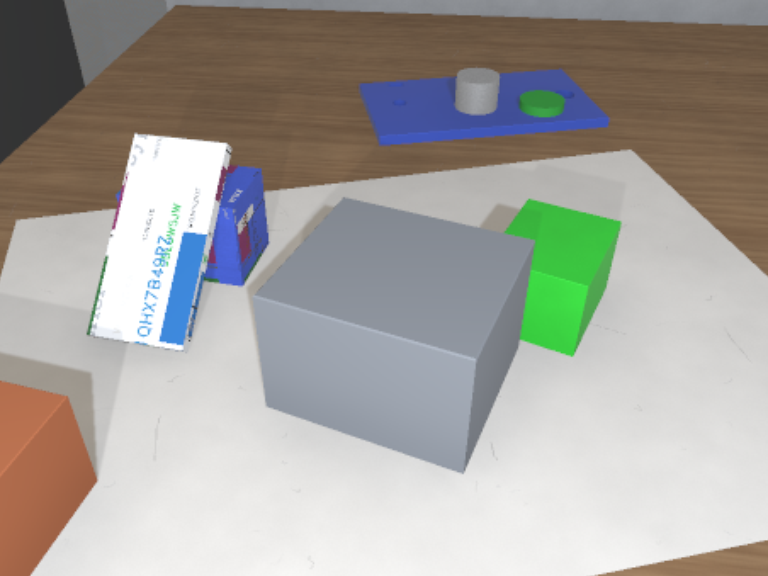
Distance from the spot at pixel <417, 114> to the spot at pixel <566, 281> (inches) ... 12
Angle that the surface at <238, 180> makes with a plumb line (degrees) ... 89
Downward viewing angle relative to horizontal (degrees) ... 37
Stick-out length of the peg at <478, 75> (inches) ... 1
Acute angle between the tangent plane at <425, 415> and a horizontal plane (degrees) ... 90
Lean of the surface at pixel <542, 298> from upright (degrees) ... 0
